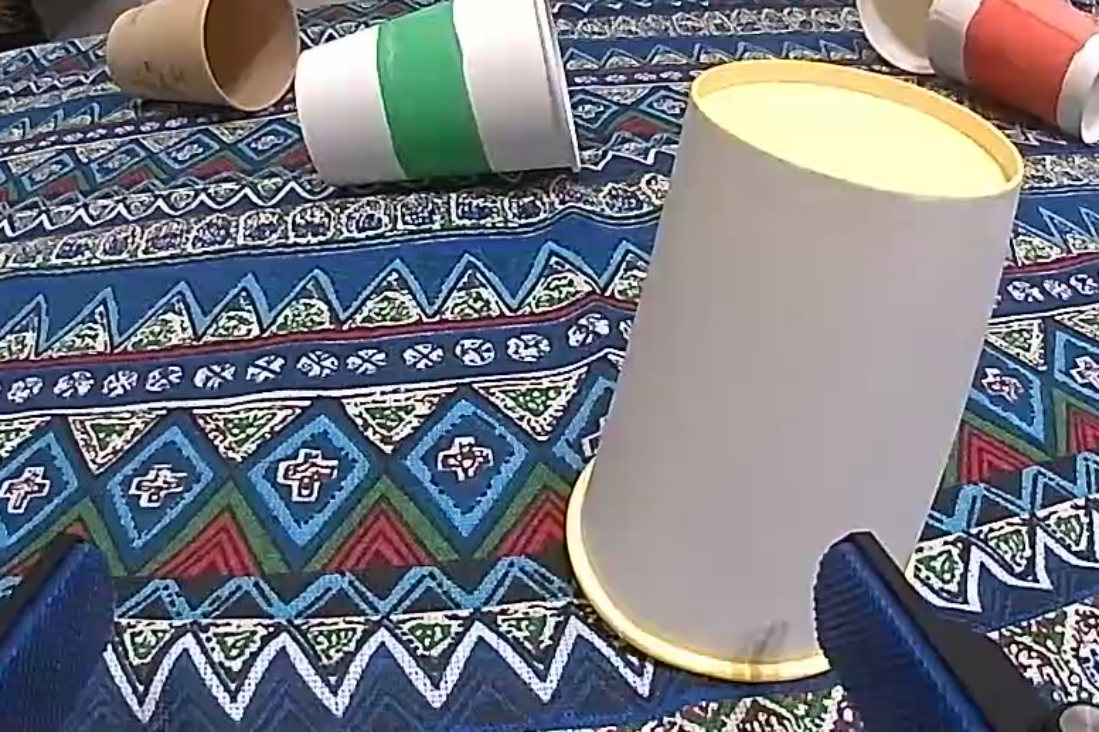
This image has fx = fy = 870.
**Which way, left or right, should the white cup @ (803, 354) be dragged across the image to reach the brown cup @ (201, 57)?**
left

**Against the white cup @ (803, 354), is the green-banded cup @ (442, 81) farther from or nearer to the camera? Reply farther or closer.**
farther

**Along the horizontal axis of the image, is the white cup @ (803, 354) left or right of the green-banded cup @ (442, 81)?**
right

